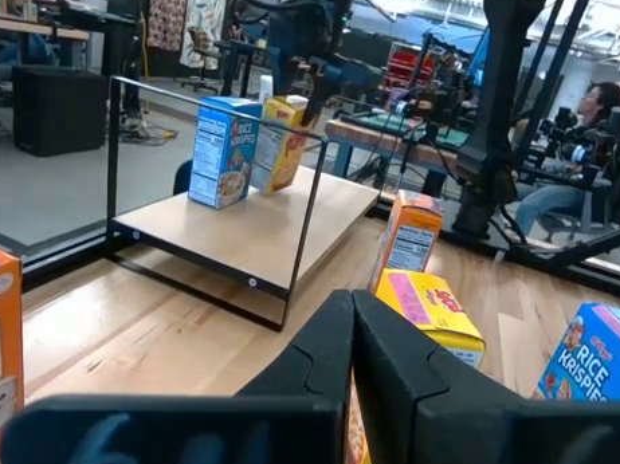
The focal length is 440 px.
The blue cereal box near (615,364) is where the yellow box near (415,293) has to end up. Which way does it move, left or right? Right.
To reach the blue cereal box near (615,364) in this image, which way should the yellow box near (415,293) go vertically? Down.
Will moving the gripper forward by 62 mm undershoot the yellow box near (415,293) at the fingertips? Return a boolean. True
